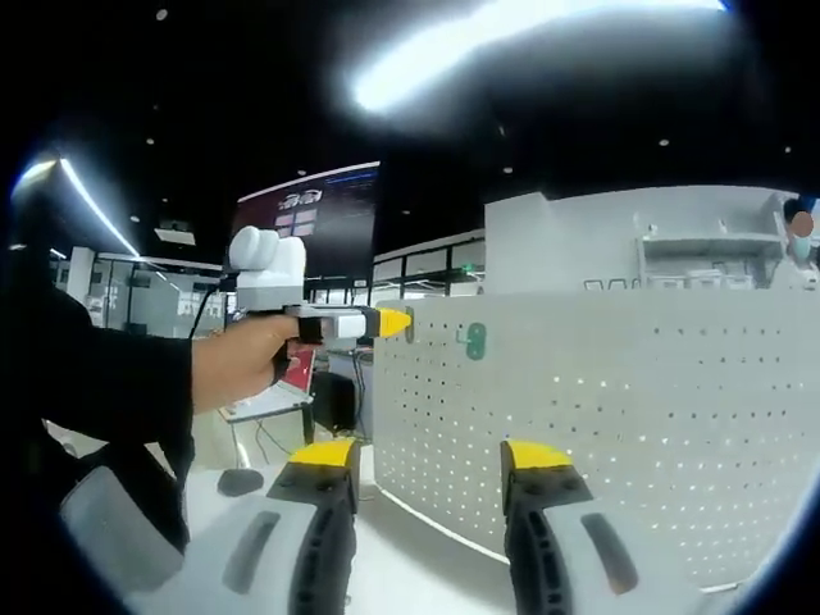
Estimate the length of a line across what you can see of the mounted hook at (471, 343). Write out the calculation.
Actual size: about 4.4 cm
Edges: (471, 323), (471, 359)
Apparent size = 359 - 323 = 36 px
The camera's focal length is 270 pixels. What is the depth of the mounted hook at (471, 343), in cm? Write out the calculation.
Depth = focal length * actual size / apparent size = 270 * 4.4 / 36 = 33.0 cm
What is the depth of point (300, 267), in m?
0.221
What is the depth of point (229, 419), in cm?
46.3
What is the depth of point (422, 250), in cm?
470.2
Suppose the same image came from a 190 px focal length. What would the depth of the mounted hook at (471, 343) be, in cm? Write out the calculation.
Depth = focal length * actual size / apparent size = 190 * 4.4 / 36 = 23.2 cm
